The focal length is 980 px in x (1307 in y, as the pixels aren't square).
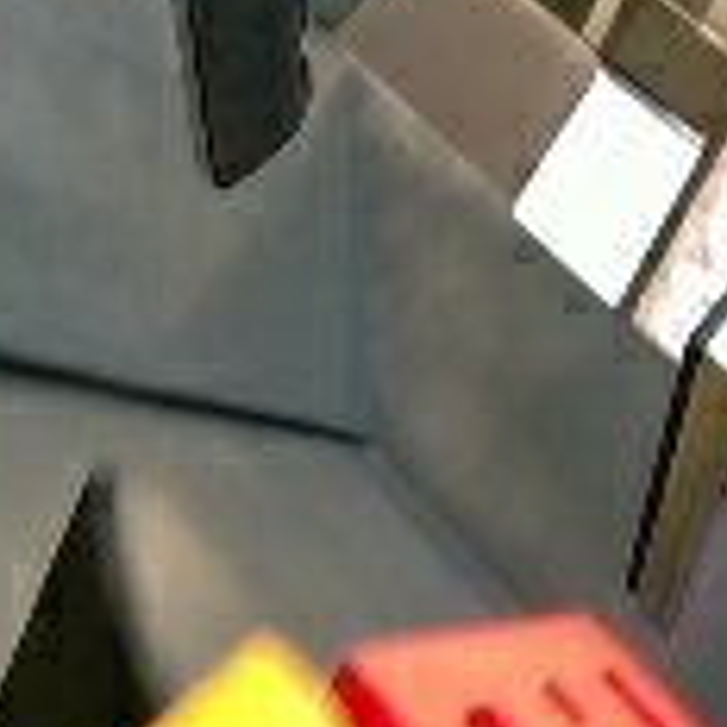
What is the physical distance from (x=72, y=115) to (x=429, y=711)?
0.913 ft

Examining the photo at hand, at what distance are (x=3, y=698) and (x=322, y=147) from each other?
47.3cm

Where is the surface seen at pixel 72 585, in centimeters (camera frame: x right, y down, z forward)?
(-5.9, 3.4, 19.8)

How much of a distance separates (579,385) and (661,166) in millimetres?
1481

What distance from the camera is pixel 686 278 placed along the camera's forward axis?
63.6cm

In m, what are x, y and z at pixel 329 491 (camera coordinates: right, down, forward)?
(-0.018, 0.053, 0.534)

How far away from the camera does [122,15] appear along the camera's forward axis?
19.54 inches

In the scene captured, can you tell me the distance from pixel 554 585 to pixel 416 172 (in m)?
0.232

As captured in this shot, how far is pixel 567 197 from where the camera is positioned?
203.4 centimetres

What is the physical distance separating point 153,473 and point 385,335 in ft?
0.882

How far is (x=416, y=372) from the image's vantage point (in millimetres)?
645

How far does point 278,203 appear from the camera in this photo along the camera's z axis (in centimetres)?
59.3

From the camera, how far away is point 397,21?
1.797 meters

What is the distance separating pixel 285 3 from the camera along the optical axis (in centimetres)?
16.2

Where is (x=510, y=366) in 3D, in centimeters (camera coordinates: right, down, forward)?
(9.4, 0.2, 62.4)

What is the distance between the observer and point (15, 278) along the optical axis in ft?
1.333

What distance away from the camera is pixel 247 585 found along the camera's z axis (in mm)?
391

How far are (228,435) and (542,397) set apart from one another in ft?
0.694
